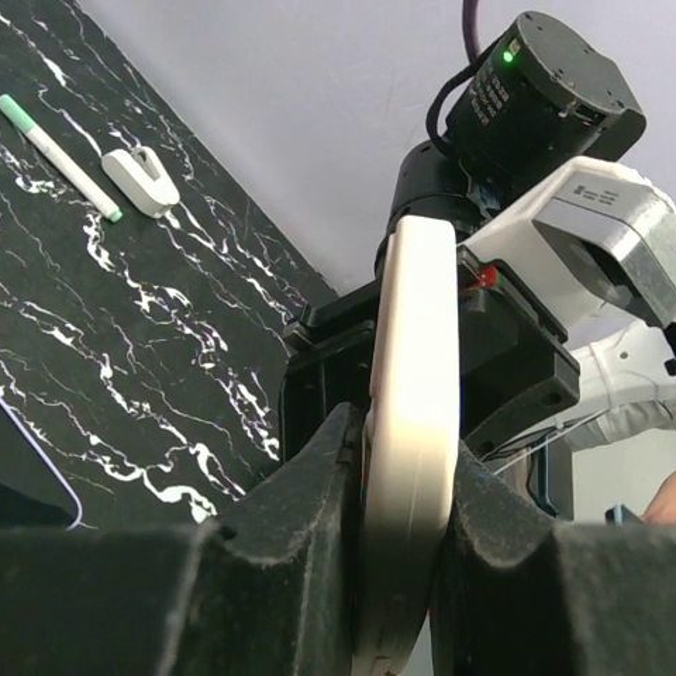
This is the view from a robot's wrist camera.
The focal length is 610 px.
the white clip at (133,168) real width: 2 inches
